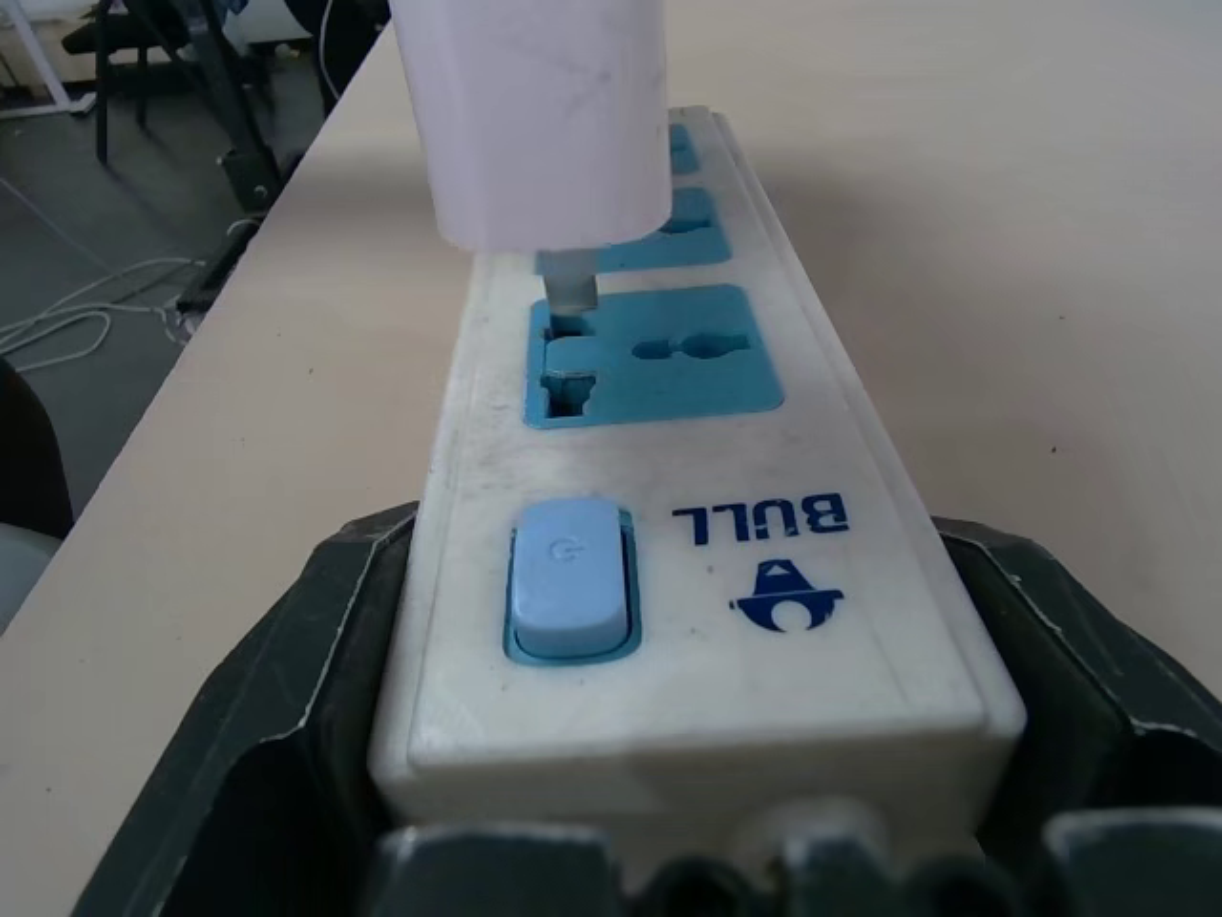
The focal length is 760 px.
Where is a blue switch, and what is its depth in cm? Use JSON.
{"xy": [566, 587], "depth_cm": 6.9}
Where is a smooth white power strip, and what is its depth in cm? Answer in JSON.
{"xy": [808, 660], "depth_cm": 6.4}
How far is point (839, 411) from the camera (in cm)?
8.8
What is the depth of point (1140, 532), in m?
0.13
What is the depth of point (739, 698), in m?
0.06
